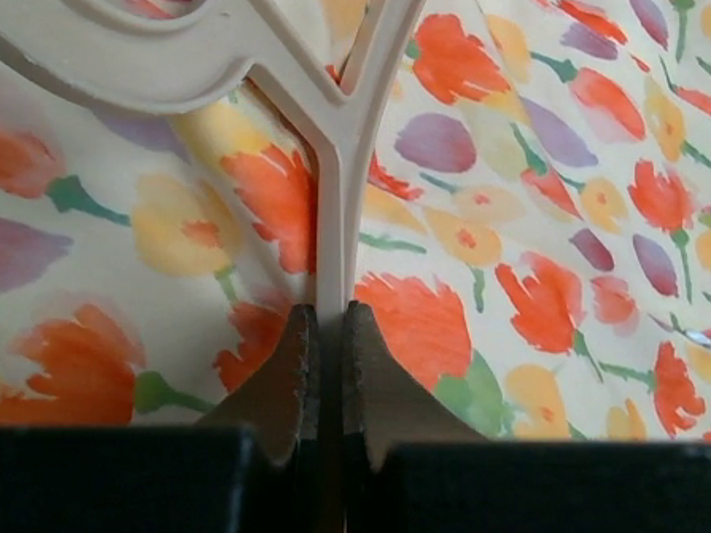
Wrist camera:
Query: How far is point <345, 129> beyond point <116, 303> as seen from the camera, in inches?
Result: How much farther point <345, 129> is than point <116, 303> from the camera: 1.1in.
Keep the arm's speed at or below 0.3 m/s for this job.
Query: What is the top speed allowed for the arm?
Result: 0.3 m/s
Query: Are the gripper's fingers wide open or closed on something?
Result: Closed on a pale plastic piece
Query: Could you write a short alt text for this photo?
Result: A gripper holds a pale plastic hanger-like object above a white fabric printed with colourful flowers.
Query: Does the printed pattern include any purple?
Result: Yes, some petals are purple.
